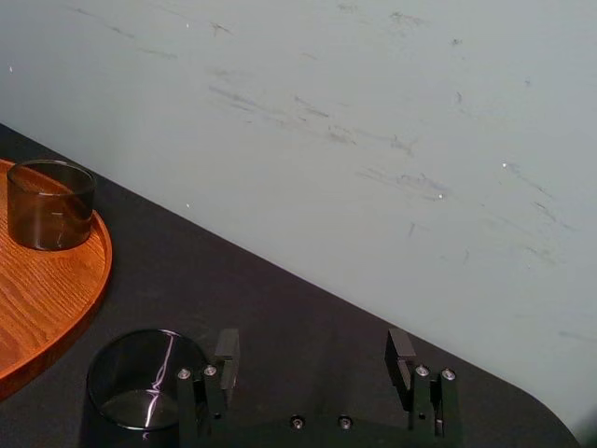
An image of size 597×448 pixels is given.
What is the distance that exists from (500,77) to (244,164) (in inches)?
10.74

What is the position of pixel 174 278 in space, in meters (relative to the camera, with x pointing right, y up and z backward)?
(-0.125, -0.049, -0.364)

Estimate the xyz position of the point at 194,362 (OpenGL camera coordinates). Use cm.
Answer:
(-6.8, -8.5, -23.4)

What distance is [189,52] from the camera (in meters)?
0.41

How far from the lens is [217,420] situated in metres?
0.14

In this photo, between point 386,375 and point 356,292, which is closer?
point 386,375

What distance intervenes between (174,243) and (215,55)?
0.21m

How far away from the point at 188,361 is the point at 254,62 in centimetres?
30.5

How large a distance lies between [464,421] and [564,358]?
153mm

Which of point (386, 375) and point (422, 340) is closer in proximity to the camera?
point (386, 375)

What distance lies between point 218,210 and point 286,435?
36.9 cm

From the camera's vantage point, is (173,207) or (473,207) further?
(173,207)

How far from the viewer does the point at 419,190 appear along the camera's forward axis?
1.250ft

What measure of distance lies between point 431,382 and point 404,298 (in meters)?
0.28

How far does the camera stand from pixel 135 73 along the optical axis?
1.417 feet

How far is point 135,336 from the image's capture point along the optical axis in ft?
0.73

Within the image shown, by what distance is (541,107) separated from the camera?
0.32m

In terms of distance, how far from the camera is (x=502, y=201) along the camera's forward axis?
359 mm

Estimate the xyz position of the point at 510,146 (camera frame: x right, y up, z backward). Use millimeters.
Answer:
(196, 78, -341)

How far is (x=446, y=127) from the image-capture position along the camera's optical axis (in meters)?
0.35

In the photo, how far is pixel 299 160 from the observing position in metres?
0.41

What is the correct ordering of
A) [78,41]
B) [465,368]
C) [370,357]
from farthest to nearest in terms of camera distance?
[78,41] → [465,368] → [370,357]

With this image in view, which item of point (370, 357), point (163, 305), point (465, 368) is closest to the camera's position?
point (163, 305)
